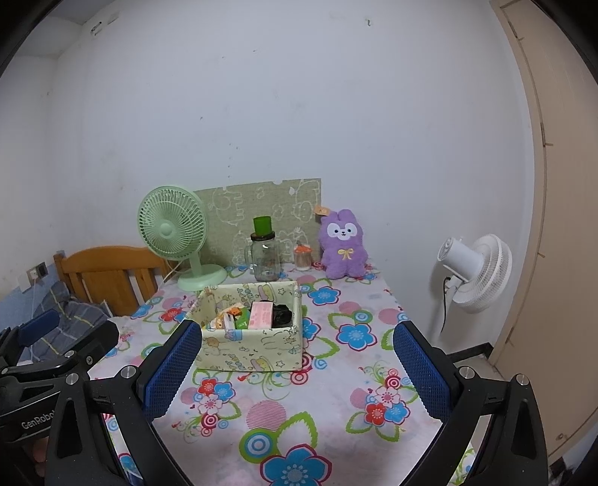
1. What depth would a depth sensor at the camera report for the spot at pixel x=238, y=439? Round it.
22 cm
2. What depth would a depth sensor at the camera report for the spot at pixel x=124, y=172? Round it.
70 cm
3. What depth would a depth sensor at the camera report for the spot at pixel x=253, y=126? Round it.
68 cm
